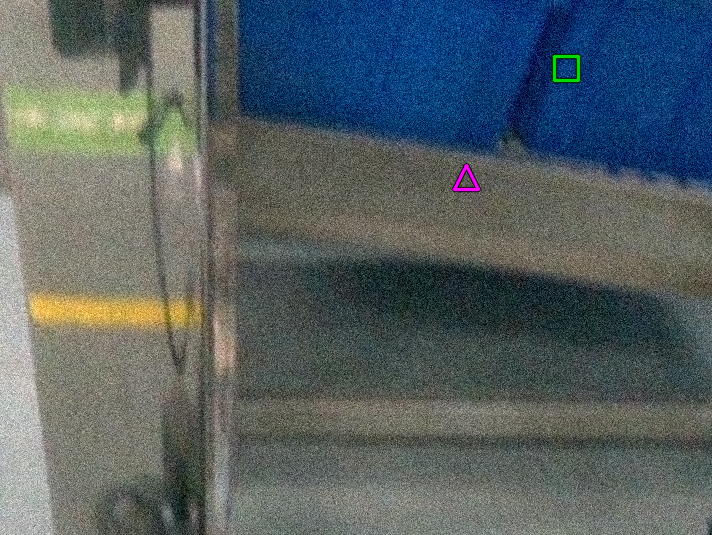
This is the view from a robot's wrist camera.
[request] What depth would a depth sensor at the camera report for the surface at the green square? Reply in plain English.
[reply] 88.0 cm from the camera.
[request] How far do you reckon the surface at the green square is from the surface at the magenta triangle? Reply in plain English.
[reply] About 13.6 cm, straight-line.
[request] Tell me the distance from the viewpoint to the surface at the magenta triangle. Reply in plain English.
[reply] 86.0 cm from the camera.
